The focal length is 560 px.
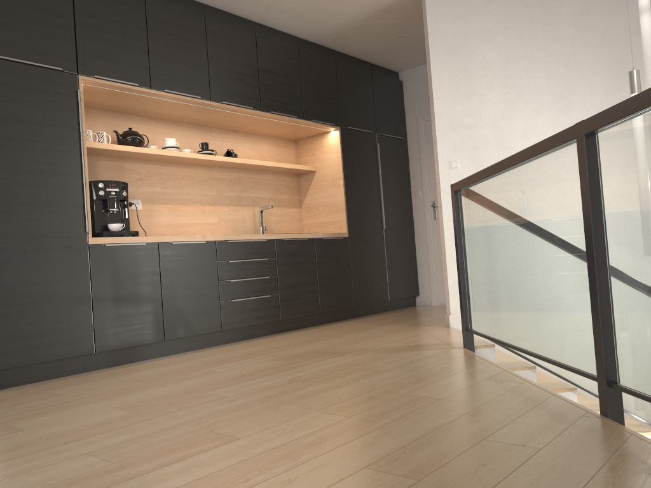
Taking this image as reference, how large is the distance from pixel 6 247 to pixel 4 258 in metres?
0.06

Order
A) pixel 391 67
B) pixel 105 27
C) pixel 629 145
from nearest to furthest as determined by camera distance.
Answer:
pixel 629 145
pixel 105 27
pixel 391 67

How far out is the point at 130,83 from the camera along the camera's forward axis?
387 centimetres

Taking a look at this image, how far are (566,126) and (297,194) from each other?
266 cm

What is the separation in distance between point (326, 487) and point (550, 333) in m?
1.27

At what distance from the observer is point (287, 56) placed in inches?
200

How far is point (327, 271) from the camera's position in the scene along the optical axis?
527 centimetres

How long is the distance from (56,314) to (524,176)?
275cm

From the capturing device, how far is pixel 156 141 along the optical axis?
4.69 metres

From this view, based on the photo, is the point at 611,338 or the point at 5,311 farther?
the point at 5,311

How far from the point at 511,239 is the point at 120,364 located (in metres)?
2.61

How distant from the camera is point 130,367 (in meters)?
3.61

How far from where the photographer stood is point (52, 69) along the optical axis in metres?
3.50

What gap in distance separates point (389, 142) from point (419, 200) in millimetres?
752

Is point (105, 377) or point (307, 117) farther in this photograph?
point (307, 117)

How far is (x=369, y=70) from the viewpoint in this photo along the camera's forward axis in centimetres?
601

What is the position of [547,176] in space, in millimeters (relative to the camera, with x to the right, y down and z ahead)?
(880, -269, 2238)

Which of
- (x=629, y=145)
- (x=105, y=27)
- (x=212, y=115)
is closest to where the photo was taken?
(x=629, y=145)

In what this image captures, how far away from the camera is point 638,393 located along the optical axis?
173 centimetres

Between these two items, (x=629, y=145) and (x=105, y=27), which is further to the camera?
(x=105, y=27)

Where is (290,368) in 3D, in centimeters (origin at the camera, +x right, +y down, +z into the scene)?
(-20, 70, 317)

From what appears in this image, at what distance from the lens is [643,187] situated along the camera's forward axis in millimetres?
1642

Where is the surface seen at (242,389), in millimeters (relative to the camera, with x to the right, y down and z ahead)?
(-401, 704, 2722)
